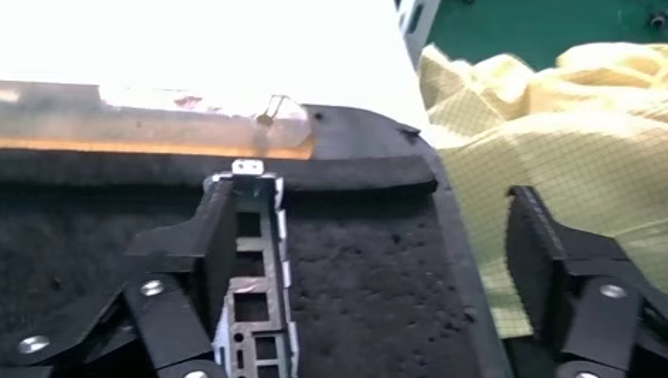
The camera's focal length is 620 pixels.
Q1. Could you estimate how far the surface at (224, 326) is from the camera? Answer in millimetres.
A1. The estimated depth of the surface at (224, 326) from the camera is 247 mm.

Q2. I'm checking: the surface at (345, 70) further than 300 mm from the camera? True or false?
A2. True.

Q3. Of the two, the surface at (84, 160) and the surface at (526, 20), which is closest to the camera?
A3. Looking at the surface at (84, 160) and the surface at (526, 20), what sits nearer the lens is the surface at (84, 160).

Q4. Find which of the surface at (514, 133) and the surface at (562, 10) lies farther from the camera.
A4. As for the surface at (514, 133) and the surface at (562, 10), the farther away is the surface at (562, 10).

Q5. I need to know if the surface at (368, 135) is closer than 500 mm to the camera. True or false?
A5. True.

